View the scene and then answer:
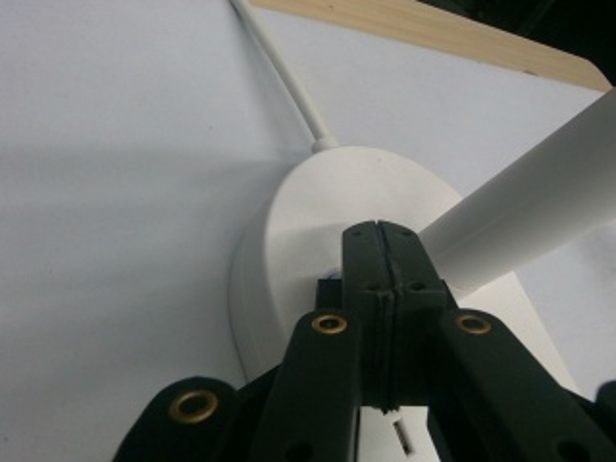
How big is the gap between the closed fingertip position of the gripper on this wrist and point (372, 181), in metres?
0.034

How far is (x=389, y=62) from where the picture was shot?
24.3 centimetres

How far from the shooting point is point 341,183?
0.426ft

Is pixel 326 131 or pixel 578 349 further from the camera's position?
pixel 578 349

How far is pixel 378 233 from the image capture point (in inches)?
3.78

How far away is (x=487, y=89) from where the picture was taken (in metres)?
0.294

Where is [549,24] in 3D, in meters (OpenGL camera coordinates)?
(0.717, 0.614, -1.181)

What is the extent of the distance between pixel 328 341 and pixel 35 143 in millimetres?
109

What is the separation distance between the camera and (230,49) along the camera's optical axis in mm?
183

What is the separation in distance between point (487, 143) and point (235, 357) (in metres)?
0.209

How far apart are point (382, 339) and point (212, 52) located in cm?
14.9

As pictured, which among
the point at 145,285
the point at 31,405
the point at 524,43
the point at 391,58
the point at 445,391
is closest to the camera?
the point at 445,391

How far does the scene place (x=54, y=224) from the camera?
0.116 metres

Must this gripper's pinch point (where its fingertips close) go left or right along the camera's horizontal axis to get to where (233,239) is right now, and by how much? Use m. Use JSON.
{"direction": "left", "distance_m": 0.042}

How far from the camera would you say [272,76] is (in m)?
0.188

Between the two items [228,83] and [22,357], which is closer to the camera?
[22,357]

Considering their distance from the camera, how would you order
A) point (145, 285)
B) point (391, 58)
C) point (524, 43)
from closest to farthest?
point (145, 285), point (391, 58), point (524, 43)

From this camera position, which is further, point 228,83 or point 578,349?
point 578,349

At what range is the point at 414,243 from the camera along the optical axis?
0.092 meters

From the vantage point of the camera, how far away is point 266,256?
10.6 cm

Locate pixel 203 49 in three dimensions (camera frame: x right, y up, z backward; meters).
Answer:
(-0.043, 0.075, -0.175)

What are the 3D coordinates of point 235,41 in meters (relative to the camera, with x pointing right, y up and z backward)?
(-0.032, 0.085, -0.188)

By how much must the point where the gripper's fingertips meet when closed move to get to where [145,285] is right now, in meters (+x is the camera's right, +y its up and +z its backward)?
(-0.063, -0.009, -0.007)

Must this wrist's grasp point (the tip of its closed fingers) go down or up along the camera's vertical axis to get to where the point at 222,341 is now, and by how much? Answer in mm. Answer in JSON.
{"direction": "down", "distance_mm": 25}

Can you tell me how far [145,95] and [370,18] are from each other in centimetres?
21.8

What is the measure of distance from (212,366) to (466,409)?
7.7 centimetres

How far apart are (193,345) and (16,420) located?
4.0 centimetres
